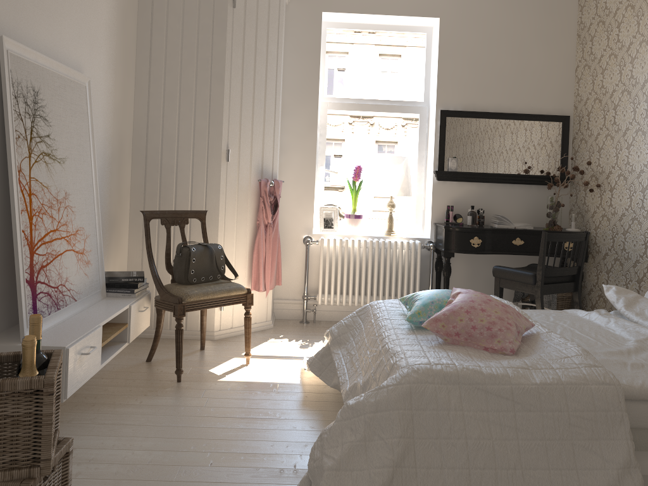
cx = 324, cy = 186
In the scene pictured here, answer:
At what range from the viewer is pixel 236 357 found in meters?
3.45

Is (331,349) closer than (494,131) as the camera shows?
Yes

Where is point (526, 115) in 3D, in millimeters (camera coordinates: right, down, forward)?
(1639, -576, 4513)

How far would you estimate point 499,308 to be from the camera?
7.11 ft

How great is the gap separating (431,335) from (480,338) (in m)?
0.22

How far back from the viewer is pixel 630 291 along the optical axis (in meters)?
2.86

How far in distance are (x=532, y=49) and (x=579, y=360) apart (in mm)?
3254

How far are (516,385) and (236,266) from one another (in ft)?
8.18

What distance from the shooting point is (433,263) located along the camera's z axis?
4407 millimetres

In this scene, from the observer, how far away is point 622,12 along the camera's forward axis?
12.7ft

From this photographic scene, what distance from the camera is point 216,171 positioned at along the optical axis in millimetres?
3819

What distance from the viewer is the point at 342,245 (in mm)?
4372

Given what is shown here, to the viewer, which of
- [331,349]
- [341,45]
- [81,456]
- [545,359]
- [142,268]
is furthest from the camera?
[341,45]

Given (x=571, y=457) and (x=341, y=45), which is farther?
(x=341, y=45)

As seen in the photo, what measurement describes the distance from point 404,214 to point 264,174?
1.34 m

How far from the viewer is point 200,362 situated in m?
3.34

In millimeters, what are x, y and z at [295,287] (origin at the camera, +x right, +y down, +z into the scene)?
(-231, 810, 4484)

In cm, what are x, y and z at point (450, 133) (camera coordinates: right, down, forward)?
(102, -43, 451)

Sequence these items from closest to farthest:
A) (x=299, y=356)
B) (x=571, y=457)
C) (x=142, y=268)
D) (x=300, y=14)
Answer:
(x=571, y=457), (x=299, y=356), (x=142, y=268), (x=300, y=14)

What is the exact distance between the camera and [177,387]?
9.57ft

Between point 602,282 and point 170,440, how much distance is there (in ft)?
10.3

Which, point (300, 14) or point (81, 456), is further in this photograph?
point (300, 14)

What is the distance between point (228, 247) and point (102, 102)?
4.20 ft
